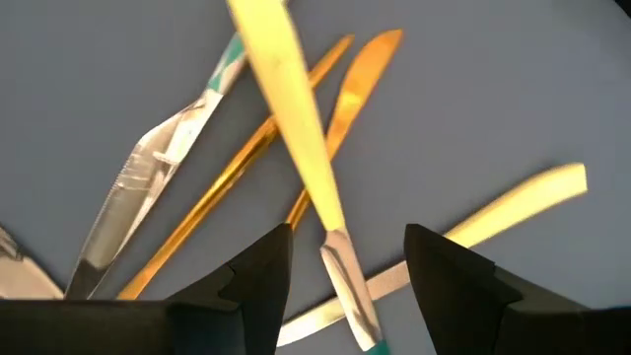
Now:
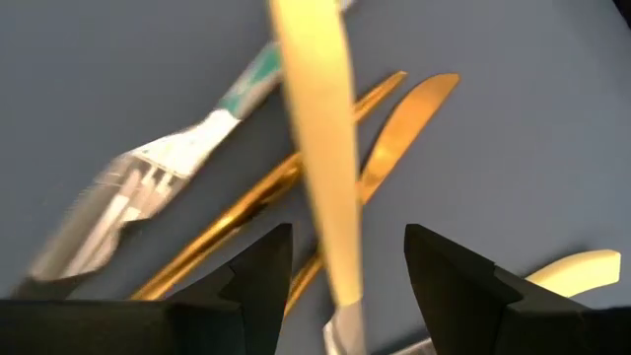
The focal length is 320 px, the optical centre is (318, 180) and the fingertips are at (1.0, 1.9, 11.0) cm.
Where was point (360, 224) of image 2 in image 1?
[333, 172]
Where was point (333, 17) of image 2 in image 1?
[281, 11]
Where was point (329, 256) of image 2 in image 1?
[313, 198]
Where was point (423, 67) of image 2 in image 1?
[368, 25]
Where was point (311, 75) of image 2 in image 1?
[268, 61]
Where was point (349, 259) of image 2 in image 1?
[329, 201]
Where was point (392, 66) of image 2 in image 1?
[340, 31]
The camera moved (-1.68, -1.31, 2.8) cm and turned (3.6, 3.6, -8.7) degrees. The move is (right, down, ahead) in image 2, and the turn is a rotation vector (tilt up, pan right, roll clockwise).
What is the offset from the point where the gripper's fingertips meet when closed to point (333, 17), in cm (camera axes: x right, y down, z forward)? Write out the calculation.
Same point in image 1: (281, 11)
Lens distortion: small
Without the rotation = (281, 11) rotated by (-3.6, -3.6, 8.7) degrees = (286, 30)
Parallax in x = 286 - 333 = -47 px
Pixels from centre = 286 - 318 = -32 px
Depth = (focal length * move right - pixels from centre * move ahead) / parallax = (320 * (-1.68) - (-32) * 2.8) / (-47) = (-537.6 - (-89.6)) / (-47) = -448 / (-47) = 9.5 cm
Right of the camera = (x - centre x) * depth / focal length = (333 - 318) * 9.5 / 320 = 0.4 cm
Down from the camera = (y - centre y) * depth / focal length = (17 - 180) * 9.5 / 320 = -4.8 cm
From the fingertips = (right, down, depth) - fingertips = (0.4, -4.8, 9.5) - (1.0, 1.9, 11.0) = (-0.6, -6.7, -1.5) cm
Is that point where the fingertips would close? no
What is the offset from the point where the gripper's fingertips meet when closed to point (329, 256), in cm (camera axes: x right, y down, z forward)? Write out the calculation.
Same point in image 1: (313, 198)
Lens distortion: small
Without the rotation = (313, 198) rotated by (-3.6, -3.6, 8.7) degrees = (289, 216)
Parallax in x = 289 - 329 = -40 px
Pixels from centre = 289 - 318 = -29 px
Depth = (focal length * move right - pixels from centre * move ahead) / parallax = (320 * (-1.68) - (-29) * 2.8) / (-40) = (-537.6 - (-81.2)) / (-40) = -456.4 / (-40) = 11.4 cm
Right of the camera = (x - centre x) * depth / focal length = (329 - 318) * 11.4 / 320 = 0.4 cm
Down from the camera = (y - centre y) * depth / focal length = (256 - 180) * 11.4 / 320 = 2.7 cm
From the fingertips = (right, down, depth) - fingertips = (0.4, 2.7, 11.4) - (1.0, 1.9, 11.0) = (-0.6, 0.8, 0.4) cm
Is that point where the fingertips would close? yes
